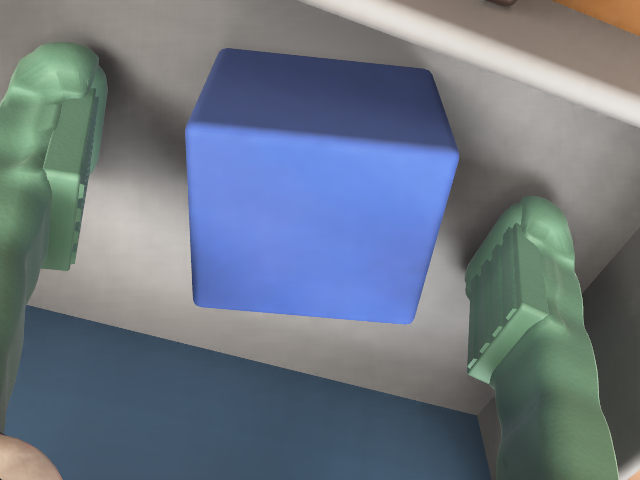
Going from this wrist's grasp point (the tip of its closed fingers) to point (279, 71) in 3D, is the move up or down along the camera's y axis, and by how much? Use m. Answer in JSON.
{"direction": "up", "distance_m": 0.018}

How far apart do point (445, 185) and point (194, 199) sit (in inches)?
1.64

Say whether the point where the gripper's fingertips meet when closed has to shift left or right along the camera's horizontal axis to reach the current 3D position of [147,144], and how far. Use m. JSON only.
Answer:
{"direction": "left", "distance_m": 0.036}

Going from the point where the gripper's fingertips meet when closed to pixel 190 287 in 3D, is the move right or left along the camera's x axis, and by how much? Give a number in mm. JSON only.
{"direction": "left", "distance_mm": 32}

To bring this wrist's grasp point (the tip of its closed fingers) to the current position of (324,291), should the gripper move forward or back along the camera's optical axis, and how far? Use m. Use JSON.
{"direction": "back", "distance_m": 0.025}

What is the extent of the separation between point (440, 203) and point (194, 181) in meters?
0.041

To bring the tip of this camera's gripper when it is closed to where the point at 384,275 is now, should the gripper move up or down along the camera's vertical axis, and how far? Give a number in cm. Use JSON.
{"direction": "down", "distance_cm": 2.0}

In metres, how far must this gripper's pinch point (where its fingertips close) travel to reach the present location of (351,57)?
0.030

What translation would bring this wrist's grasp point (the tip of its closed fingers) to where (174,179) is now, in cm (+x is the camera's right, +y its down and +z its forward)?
(-3.1, 0.0, 0.3)

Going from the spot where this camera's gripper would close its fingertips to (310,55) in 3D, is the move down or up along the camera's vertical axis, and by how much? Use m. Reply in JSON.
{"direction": "up", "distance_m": 0.024}

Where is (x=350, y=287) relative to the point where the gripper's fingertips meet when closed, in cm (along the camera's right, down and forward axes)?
(0.9, 2.3, -2.6)

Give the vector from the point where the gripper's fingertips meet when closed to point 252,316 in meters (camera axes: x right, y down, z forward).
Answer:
(-0.016, 0.036, 0.030)

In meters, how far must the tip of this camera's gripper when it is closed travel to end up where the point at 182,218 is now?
0.034

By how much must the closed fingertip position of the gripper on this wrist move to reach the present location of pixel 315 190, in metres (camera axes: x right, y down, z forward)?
(0.002, 0.006, -0.039)

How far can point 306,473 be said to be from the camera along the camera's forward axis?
154 millimetres

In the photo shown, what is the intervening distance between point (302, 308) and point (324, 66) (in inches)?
1.86

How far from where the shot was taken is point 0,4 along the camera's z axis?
0.374ft

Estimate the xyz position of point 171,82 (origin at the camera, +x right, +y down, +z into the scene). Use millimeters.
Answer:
(-31, -33, 123)

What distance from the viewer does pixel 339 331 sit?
0.551 ft

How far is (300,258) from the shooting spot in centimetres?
10.5
